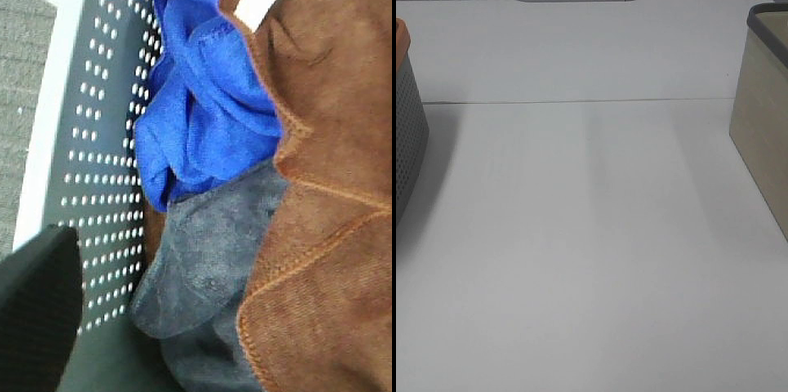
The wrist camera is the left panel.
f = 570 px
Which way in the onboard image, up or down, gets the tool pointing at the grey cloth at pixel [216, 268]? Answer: down
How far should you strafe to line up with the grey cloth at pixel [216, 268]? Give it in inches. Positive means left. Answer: +0.5
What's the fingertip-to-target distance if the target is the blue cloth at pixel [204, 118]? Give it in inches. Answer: 7.7
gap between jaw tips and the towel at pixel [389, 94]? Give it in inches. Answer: 6.1
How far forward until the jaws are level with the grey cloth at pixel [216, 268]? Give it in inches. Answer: 5.3
